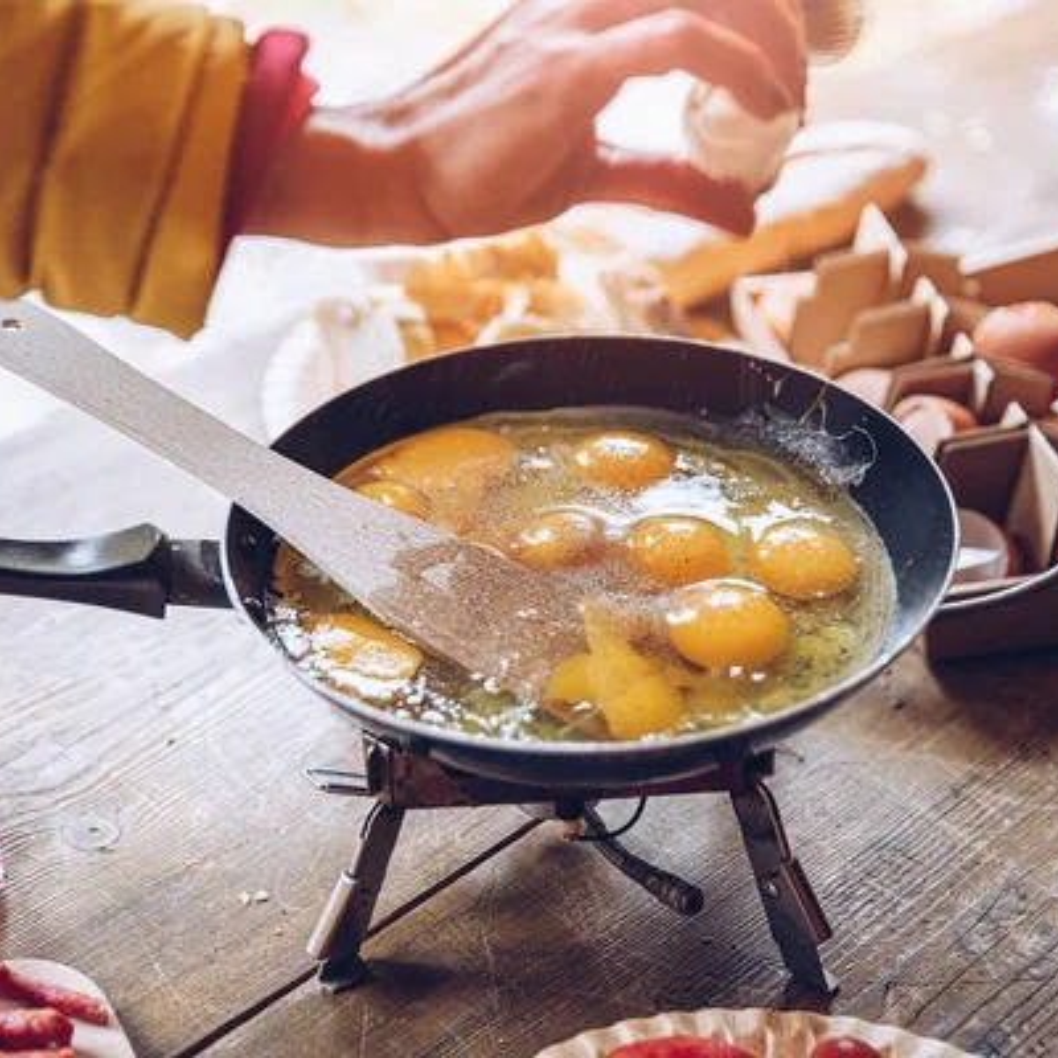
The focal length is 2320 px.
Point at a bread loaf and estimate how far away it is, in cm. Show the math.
Position in the image: (781, 212)
Edge pixels: (559, 226), (927, 154)
Apparent span = √((927 - 559)² + (226 - 154)²) = 375 px
Real span ≈ 18.5 cm
Distance from the camera = focal length × real span / apparent span = 2320 × 18.5 / 375 = 114.5 cm
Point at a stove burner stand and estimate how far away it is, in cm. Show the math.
Position in the image: (564, 805)
Edge pixels: (363, 842), (797, 863)
Apparent span = √((797 - 363)² + (863 - 842)²) = 435 px
Real span ≈ 14.9 cm
Distance from the camera = focal length × real span / apparent span = 2320 × 14.9 / 435 = 79.5 cm
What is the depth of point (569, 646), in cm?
78.8
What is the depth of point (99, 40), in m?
0.827
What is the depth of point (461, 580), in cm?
79.7
